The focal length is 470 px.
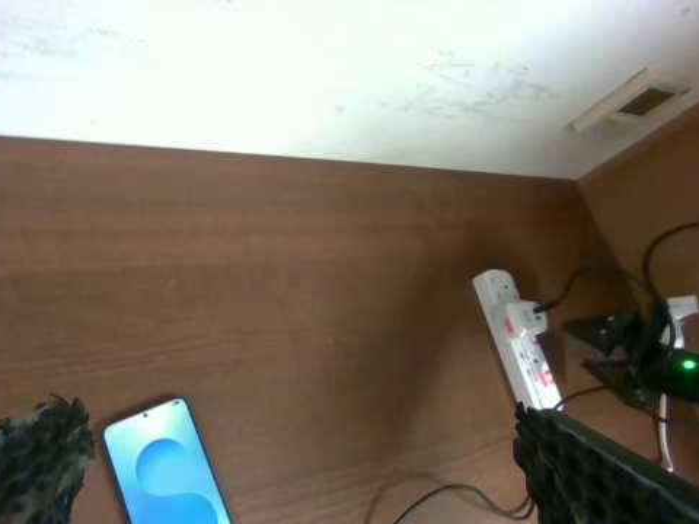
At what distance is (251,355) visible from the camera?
479mm

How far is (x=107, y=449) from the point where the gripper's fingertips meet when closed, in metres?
0.360

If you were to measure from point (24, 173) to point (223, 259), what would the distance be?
0.695 ft

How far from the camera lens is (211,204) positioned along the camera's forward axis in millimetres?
532

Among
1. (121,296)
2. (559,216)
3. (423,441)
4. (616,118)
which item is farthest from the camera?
(559,216)

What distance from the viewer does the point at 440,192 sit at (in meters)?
0.761

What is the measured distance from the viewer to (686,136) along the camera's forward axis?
2.817 ft

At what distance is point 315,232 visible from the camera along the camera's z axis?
0.594 metres

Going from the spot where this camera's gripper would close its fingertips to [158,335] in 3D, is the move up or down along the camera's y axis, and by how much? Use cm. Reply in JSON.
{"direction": "down", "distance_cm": 3.6}

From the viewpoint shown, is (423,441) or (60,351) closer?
(60,351)

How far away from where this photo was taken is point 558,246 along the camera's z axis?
2.842 feet

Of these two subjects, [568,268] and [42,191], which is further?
[568,268]

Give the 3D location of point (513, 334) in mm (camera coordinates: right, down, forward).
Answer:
(214, 95, 640)

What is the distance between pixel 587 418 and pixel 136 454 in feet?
2.019

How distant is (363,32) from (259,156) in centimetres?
20.7

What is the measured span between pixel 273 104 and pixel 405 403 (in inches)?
14.70

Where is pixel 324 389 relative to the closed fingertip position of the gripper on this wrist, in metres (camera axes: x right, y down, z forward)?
(-0.020, 0.103, 0.412)

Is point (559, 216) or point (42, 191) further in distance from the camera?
point (559, 216)

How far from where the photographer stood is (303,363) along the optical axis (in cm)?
50.6

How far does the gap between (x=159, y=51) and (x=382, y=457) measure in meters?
0.459

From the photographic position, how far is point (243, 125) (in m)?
0.542

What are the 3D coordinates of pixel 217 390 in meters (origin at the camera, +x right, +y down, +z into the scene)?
(-0.127, 0.124, 0.446)

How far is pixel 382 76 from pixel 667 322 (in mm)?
464

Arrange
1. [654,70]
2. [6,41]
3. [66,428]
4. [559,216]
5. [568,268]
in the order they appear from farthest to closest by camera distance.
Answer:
[559,216] → [568,268] → [654,70] → [6,41] → [66,428]

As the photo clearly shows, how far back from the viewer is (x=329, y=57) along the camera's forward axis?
48.4 cm

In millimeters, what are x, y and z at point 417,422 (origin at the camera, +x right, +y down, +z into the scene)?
(77, 185, 550)

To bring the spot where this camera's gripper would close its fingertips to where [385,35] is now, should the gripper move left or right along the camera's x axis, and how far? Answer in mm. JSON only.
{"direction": "right", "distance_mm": 44}
